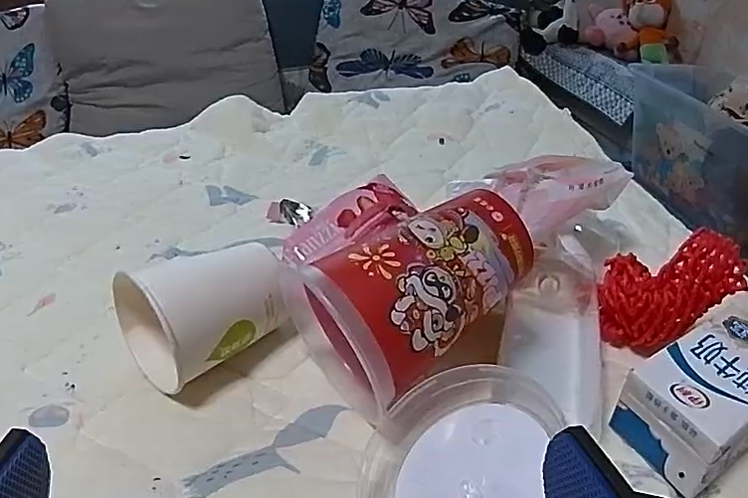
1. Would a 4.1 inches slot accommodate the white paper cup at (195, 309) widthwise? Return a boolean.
true
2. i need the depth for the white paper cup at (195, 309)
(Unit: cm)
30.8 centimetres
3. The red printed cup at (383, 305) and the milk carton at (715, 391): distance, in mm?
171 millimetres
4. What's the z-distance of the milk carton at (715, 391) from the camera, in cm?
23.7 centimetres
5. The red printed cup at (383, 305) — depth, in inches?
10.4 inches
